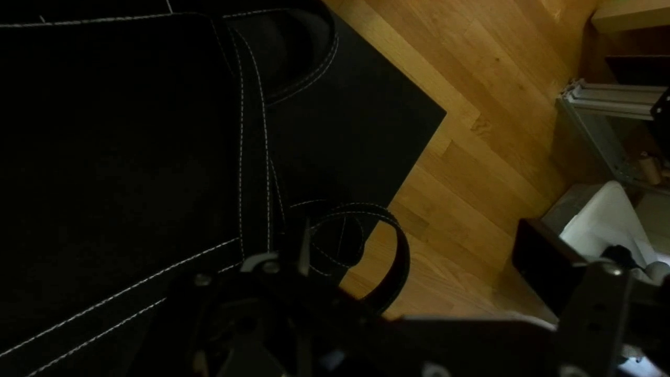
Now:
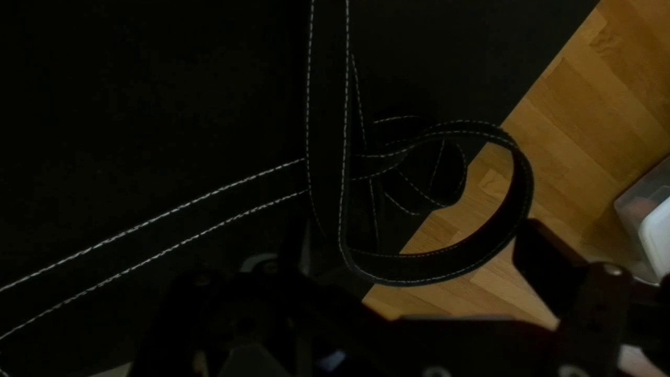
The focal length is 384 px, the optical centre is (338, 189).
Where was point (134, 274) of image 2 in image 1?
[100, 340]
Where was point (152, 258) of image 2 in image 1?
[114, 327]
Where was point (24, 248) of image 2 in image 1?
[6, 327]
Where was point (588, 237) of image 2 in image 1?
[497, 288]
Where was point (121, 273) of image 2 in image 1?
[88, 341]
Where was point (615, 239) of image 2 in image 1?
[519, 287]
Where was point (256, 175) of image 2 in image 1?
[201, 253]
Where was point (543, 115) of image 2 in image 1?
[444, 186]
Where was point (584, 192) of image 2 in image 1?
[487, 248]
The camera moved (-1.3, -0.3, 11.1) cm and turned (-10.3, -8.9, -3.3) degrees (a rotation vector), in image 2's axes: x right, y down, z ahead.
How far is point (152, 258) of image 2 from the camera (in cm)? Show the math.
Same point in image 1: (114, 327)
Lens distortion: small
Corrected for the turn = (114, 327) rotated by (10.3, 8.9, 3.3) degrees = (190, 236)
Disparity in x = 190 − 152 = 38 px
Pixels from centre = 190 − 338 = -148 px
Depth = (focal length × move right − pixels from centre × move ahead) ÷ disparity = (384 × (-1.3) − (-148) × 11.1) ÷ 38 = (-499.2 − (-1642.8)) ÷ 38 = 1143.6 ÷ 38 = 30.1 cm
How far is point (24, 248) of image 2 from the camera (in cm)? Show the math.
Same point in image 1: (6, 327)
Lens distortion: small
Corrected for the turn = (6, 327) rotated by (10.3, 8.9, 3.3) degrees = (104, 228)
Disparity in x = 104 − 24 = 80 px
Pixels from centre = 104 − 338 = -234 px
Depth = (focal length × move right − pixels from centre × move ahead) ÷ disparity = (384 × (-1.3) − (-234) × 11.1) ÷ 80 = (-499.2 − (-2597.4)) ÷ 80 = 2098.2 ÷ 80 = 26.2 cm
